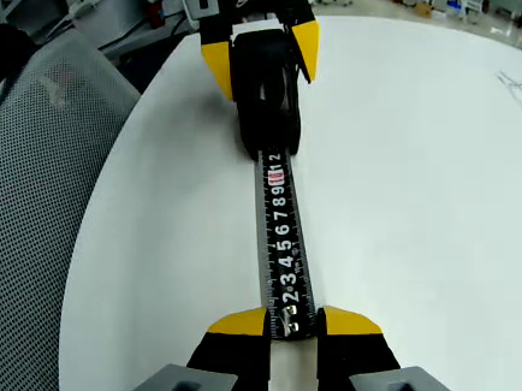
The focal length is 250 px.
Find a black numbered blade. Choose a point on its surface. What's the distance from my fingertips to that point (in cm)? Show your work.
Where the fingertips would meet: pixel (302, 298), depth ≈ 12.5 cm
Black numbered blade: pixel (288, 294), depth ≈ 12.0 cm
Forward = object depth − fingertip depth = 12.0 − 12.5 = -0.5 cm
Right of the fingertips ≈ -0.7 cm
Down from the fingertips ≈ -0.5 cm
Total distance = √(forward² + right² + down²) = √((-0.5)² + (-0.7)² + (-0.5)²) = 1.0 cm
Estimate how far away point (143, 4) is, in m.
0.89
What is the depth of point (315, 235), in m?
0.15
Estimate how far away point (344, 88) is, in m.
0.26
